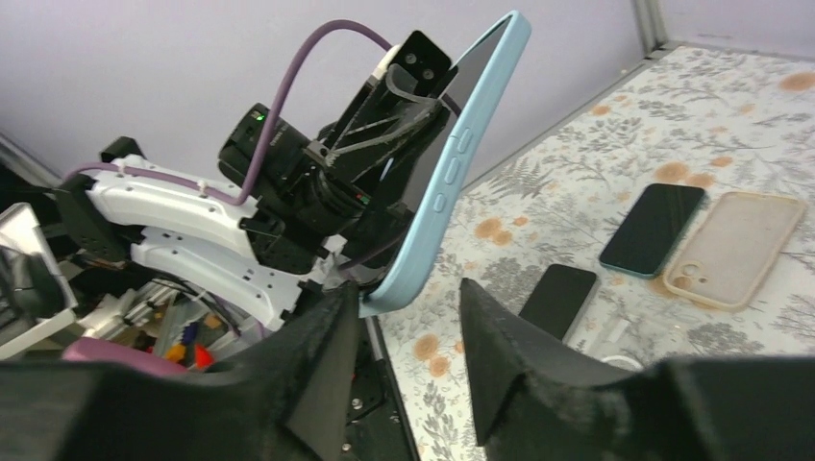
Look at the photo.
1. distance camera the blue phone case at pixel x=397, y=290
0.138 m
